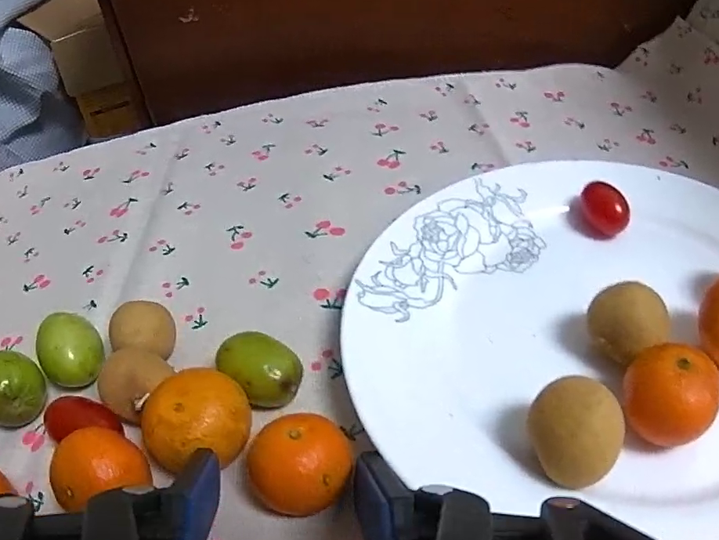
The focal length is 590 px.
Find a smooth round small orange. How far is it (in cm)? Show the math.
Location: (299, 462)
Opposite edges: (299, 412), (299, 517)
Size in the image = 517 - 412 = 105 px
Physical size ~ 3.0 cm
Distance from the camera = focal length * physical size / size in the image = 590 * 3.0 / 105 = 16.9 cm
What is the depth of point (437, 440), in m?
0.16
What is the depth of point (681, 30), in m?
0.29
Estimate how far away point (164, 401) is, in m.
0.17
